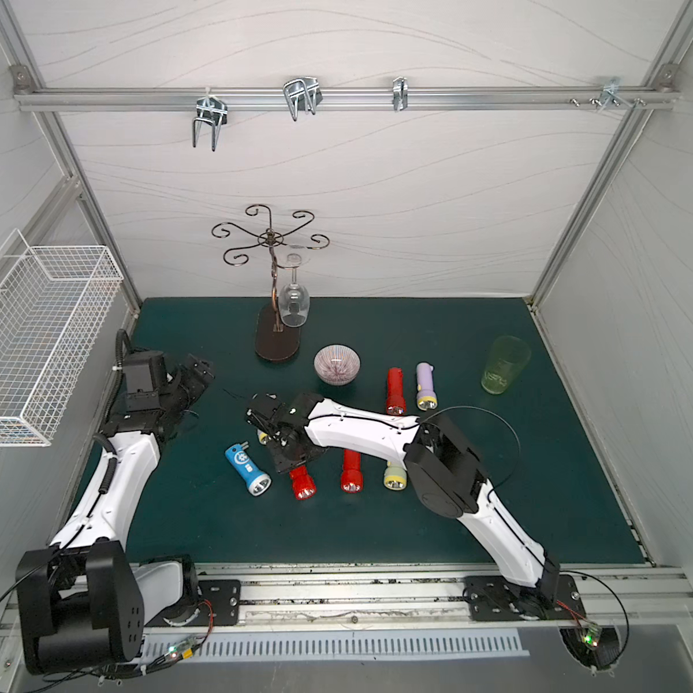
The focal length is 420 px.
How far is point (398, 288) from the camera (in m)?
1.236
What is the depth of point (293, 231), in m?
0.940
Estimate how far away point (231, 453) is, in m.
0.907
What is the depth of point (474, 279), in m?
1.213
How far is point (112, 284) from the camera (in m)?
0.793
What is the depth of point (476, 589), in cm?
76.0
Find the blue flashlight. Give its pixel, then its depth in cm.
(256, 483), 85.4 cm
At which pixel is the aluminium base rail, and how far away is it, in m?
(619, 601), 0.681 m
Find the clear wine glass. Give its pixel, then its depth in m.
(293, 298), 0.908 m
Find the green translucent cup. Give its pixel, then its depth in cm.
(510, 352), 98.4 cm
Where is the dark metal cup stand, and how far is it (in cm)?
(275, 241), 92.1 cm
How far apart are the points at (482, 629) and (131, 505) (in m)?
0.637
